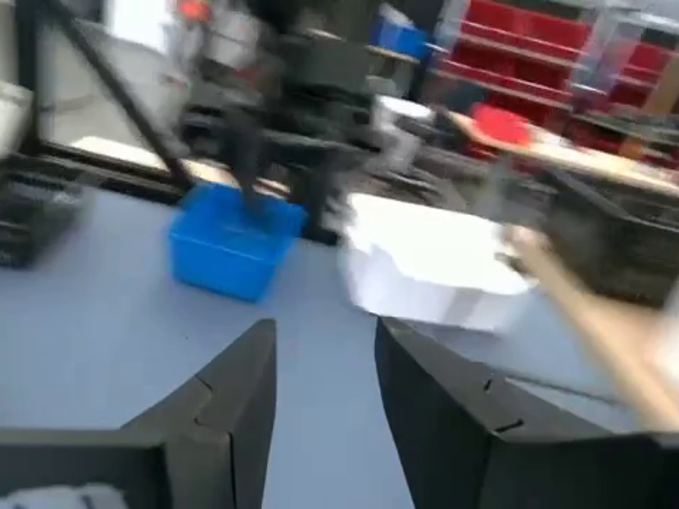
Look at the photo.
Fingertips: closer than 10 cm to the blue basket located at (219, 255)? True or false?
false
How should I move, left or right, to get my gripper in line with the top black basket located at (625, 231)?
right
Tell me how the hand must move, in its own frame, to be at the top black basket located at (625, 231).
18.4 cm right, then 2.1 cm down, then 15.1 cm forward
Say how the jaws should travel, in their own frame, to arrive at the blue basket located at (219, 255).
6.9 cm left, then 9.2 cm down, then 30.2 cm forward
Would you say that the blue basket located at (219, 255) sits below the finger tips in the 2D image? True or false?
false
